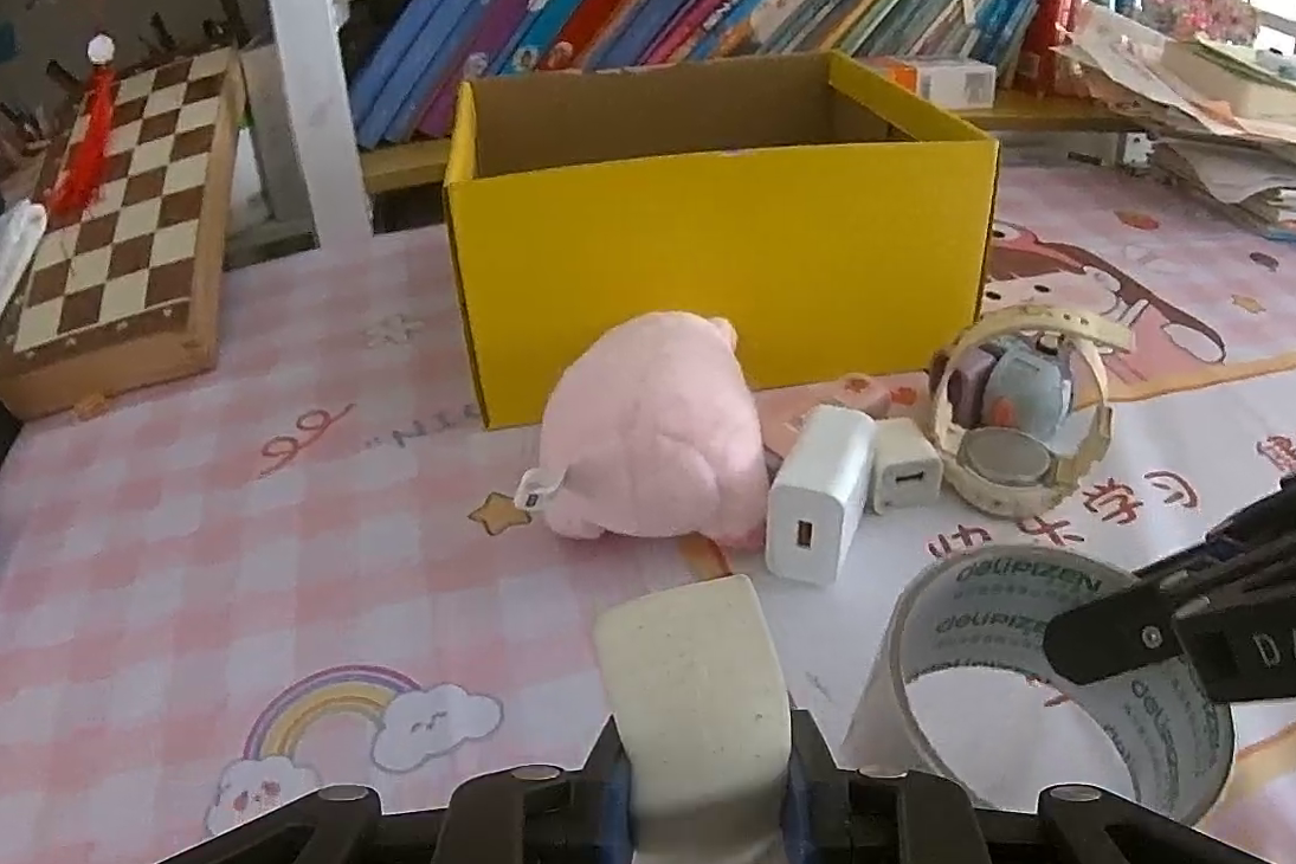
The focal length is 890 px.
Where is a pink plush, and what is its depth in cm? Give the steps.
Pixel: (652, 426)
Endpoints: (542, 421), (760, 431)
Size in pixels = sqrt((760 - 542)^2 + (431 - 421)^2) = 218 px
True size: about 7.4 cm
Depth = focal length * true size / size in pixels = 890 * 7.4 / 218 = 30.2 cm
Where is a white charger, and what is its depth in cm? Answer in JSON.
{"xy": [817, 501], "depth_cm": 29.2}
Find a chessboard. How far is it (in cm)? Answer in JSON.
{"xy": [113, 309], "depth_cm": 40.6}
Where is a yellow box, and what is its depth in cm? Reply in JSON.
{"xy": [804, 202], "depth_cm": 35.2}
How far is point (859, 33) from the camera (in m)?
0.67
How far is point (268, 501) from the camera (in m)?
0.36
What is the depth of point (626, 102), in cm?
50.3
